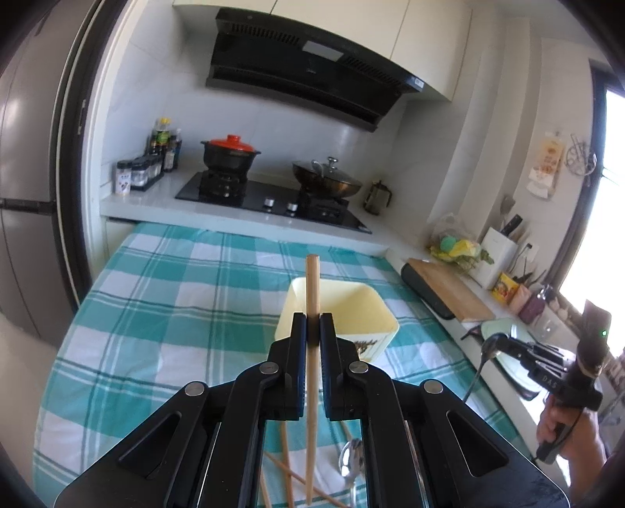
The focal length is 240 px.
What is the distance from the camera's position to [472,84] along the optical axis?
26.95 inches

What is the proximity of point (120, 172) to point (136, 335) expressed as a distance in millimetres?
552

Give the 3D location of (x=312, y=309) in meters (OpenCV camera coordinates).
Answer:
(0.001, 0.027, 0.128)

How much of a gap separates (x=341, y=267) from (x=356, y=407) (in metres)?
0.679

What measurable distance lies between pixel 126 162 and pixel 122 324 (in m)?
0.539

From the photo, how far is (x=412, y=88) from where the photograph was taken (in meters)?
0.799

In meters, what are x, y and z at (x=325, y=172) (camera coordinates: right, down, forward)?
(0.058, -0.332, 0.893)

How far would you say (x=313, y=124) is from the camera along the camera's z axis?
110.8 cm

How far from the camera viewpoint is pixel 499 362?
39.9 cm

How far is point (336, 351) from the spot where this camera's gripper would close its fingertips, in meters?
0.043

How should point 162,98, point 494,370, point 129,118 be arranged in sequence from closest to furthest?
point 494,370
point 129,118
point 162,98

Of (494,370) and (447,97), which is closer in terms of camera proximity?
(494,370)

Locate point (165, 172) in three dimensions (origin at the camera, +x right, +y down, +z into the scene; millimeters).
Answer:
(-659, -392, 900)

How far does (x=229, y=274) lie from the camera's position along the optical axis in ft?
1.765

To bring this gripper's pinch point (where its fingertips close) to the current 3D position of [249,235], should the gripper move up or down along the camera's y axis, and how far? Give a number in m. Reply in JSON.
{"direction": "up", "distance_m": 0.107}

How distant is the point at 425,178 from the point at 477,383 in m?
0.910

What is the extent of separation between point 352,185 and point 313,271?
0.861 m

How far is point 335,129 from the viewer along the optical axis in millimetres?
1143

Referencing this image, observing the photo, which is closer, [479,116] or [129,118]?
[129,118]

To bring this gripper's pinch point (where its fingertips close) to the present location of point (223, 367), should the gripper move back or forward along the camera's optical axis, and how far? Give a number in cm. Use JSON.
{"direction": "forward", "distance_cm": 19.8}

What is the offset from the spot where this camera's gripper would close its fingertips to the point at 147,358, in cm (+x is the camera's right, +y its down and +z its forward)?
(-24.8, 11.7, 15.3)

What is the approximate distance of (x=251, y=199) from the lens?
87.2 cm

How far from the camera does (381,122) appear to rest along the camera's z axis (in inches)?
46.18

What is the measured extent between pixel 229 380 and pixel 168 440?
306 mm

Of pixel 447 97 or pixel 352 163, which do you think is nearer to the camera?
pixel 447 97

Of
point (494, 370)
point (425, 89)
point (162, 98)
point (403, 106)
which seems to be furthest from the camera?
point (403, 106)

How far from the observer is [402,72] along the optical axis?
2.371 feet
